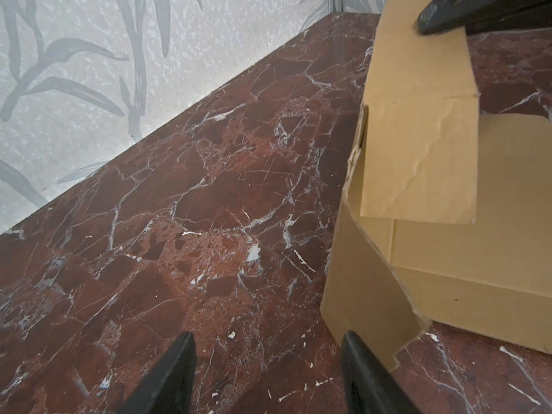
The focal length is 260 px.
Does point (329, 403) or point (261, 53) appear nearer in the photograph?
point (329, 403)

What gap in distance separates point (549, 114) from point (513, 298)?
230 mm

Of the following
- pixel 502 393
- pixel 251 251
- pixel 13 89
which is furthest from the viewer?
pixel 13 89

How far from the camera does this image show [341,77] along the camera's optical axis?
1.493 ft

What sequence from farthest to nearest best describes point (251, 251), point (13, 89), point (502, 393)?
1. point (13, 89)
2. point (251, 251)
3. point (502, 393)

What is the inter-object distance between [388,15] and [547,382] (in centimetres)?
25.0

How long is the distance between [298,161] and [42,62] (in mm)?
431

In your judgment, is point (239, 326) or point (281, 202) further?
point (281, 202)

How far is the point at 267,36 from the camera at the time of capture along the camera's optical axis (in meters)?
0.615

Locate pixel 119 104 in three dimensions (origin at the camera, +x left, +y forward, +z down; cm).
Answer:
(30.2, 48.4, -18.5)

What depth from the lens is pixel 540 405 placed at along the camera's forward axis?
0.166 m

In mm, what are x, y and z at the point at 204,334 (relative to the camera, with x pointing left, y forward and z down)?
(66, 241, 110)

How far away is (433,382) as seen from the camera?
0.184 m

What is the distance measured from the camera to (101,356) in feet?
0.827

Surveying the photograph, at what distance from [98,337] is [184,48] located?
0.493 metres

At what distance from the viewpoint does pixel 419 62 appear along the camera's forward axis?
144 mm

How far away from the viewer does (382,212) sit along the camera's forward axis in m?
0.123

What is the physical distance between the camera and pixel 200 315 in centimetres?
25.3

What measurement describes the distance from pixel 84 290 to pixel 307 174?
0.302 meters

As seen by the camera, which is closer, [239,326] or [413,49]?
[413,49]

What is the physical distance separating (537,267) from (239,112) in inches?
16.87

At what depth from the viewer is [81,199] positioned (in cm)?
42.3

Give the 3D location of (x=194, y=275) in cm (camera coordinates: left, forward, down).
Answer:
(9.0, 28.2, 6.9)
